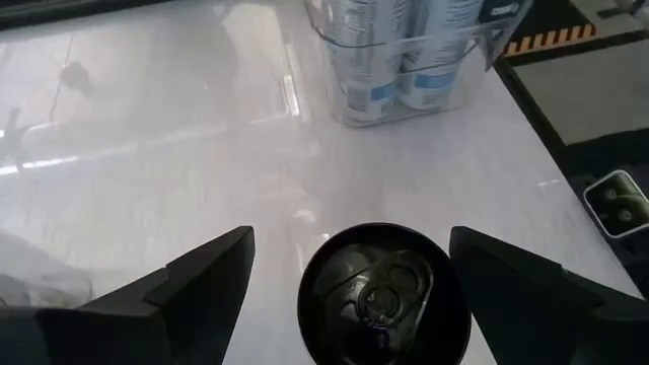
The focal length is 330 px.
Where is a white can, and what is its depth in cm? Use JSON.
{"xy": [370, 20], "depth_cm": 22.7}
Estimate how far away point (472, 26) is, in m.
0.247
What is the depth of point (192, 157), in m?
0.327
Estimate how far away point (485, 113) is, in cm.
33.0
